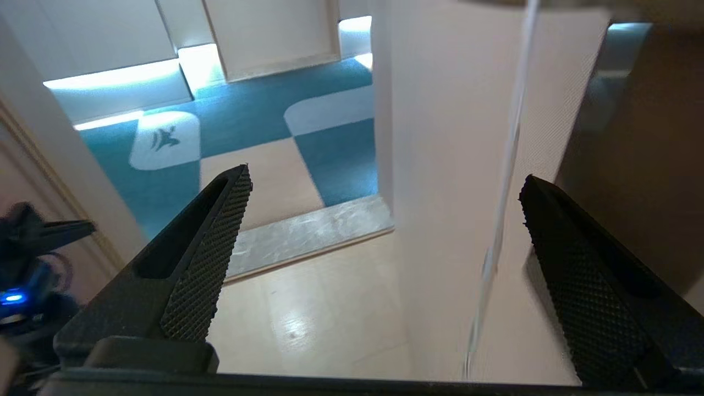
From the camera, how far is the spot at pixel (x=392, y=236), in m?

1.40 meters

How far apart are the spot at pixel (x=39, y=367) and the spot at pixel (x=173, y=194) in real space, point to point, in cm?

134 centimeters

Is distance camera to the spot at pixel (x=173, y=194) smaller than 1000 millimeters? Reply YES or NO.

NO

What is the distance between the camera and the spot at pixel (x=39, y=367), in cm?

50 centimeters

